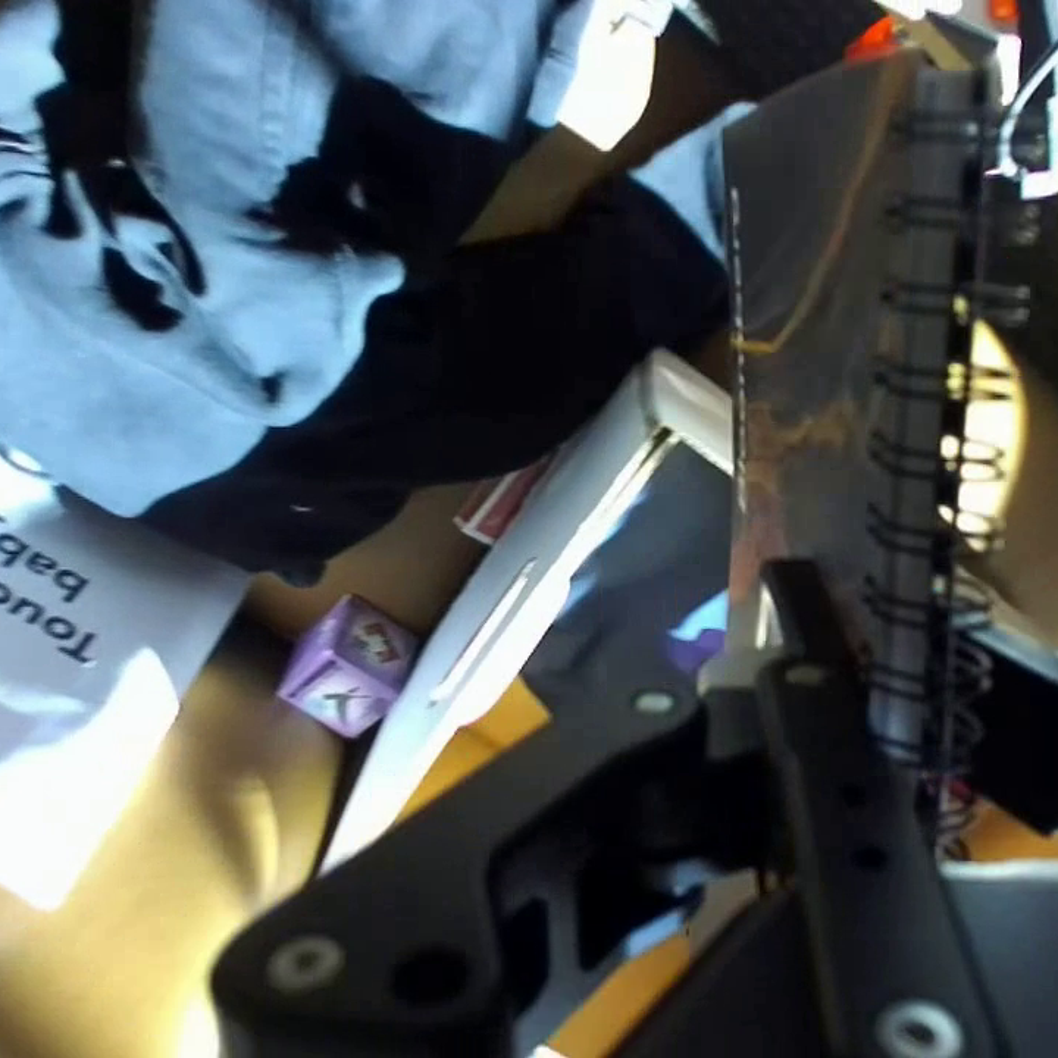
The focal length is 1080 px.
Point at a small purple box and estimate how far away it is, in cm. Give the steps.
Position in the image: (350, 663)
Opposite edges: (317, 718), (382, 615)
Size in the image = sqrt((382 - 317)**2 + (718 - 615)**2) = 122 px
Physical size ~ 8.3 cm
Distance = focal length * physical size / size in the image = 1080 * 8.3 / 122 = 73.5 cm
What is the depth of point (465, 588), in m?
0.781
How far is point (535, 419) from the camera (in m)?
0.672
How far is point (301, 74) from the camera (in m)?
0.530
